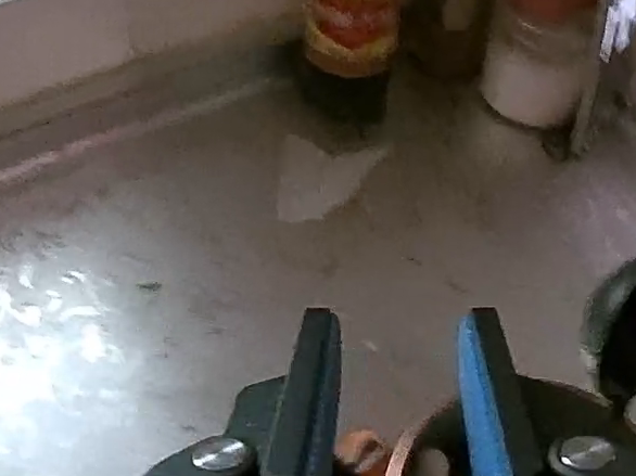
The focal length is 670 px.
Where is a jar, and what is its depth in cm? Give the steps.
Pixel: (544, 36)
Endpoints: (493, 28), (593, 48)
Size in pixels = √((593 − 493)² + (48 − 28)²) = 102 px
True size ≈ 7.3 cm
Depth = focal length × true size / size in pixels = 670 × 7.3 / 102 = 48.0 cm
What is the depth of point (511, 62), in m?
0.475
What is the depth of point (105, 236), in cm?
38.1
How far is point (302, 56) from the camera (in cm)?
50.6
